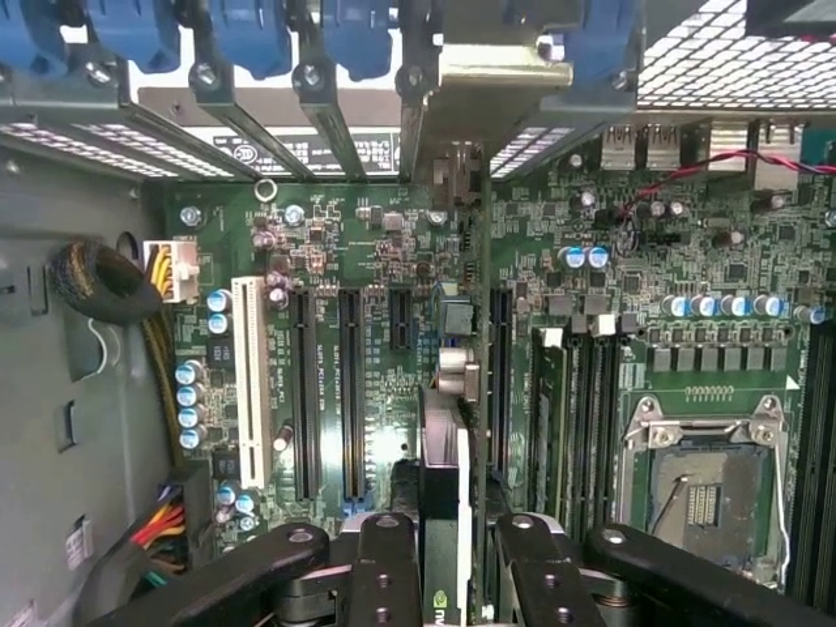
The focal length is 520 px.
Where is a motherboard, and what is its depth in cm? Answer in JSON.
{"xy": [648, 333], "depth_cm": 22.0}
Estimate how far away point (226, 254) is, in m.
0.21
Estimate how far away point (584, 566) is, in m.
0.10
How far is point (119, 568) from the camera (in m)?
0.17
